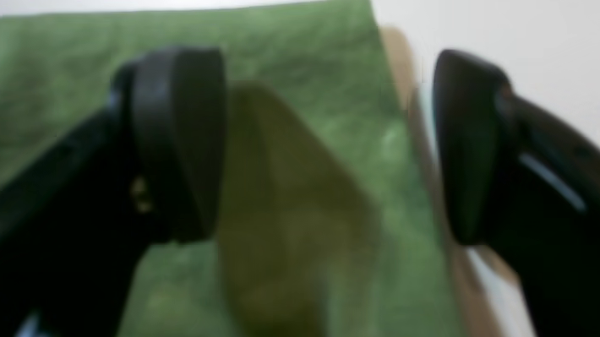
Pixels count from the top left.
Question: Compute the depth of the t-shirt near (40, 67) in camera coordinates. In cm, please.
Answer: 12.5

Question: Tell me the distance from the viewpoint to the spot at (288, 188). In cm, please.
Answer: 10.6

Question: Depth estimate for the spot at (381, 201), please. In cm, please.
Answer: 10.1

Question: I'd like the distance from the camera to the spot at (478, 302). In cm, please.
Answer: 10.0

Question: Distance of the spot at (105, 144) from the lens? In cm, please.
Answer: 8.0

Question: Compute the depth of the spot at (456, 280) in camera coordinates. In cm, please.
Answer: 9.8

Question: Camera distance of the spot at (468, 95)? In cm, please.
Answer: 8.6

